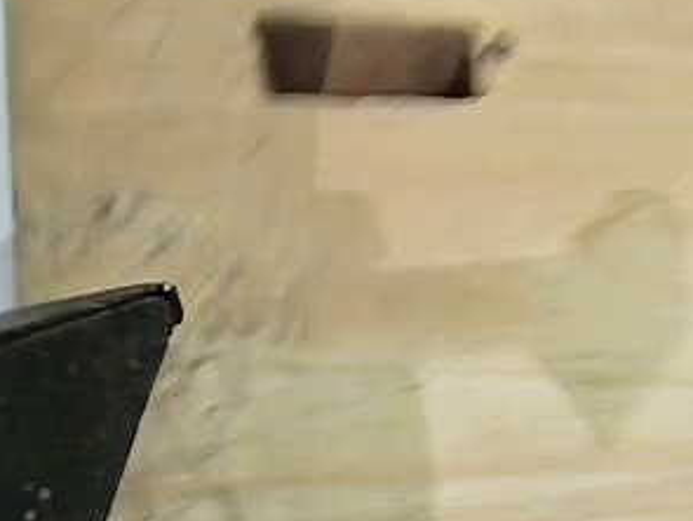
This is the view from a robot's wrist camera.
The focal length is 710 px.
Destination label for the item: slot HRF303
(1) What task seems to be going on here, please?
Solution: Unclear; possibly approaching a slotted wooden board.
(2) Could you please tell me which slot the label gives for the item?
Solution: The label gives slot HRF303.
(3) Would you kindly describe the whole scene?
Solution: A pale wooden surface with scuff marks and soft shadows fills most of the view. There is a dark rectangular slot near the top, and a black, angular part reaches in from the lower left.
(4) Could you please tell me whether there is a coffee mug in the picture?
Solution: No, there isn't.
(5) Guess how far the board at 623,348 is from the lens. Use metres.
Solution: approximately 0.122 meters
